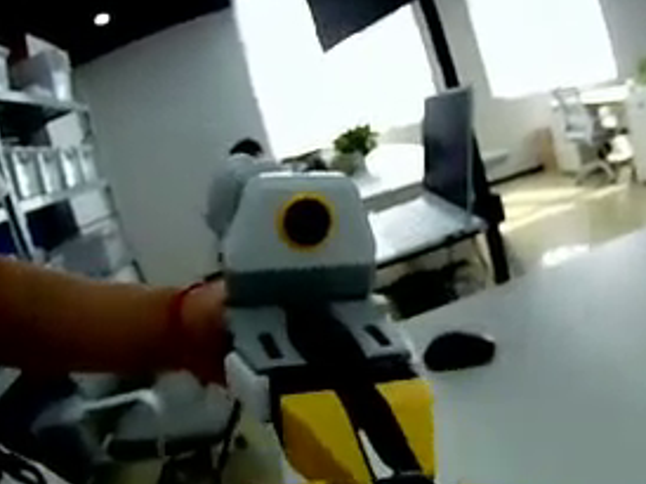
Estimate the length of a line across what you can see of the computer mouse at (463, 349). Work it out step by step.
Physical size ≈ 9.4 cm
Edge pixels: (426, 354), (494, 345)
Size in pixels = √((494 - 426)² + (354 - 345)²) = 69 px
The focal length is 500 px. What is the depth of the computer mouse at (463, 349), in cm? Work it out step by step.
Distance = focal length × physical size / size in pixels = 500 × 9.4 / 69 = 68.1 cm
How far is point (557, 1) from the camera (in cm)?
468.2
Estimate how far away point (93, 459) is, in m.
1.541
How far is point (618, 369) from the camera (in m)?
0.545
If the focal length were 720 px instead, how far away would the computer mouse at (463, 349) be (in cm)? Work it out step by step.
Distance = focal length × physical size / size in pixels = 720 × 9.4 / 69 = 98.1 cm
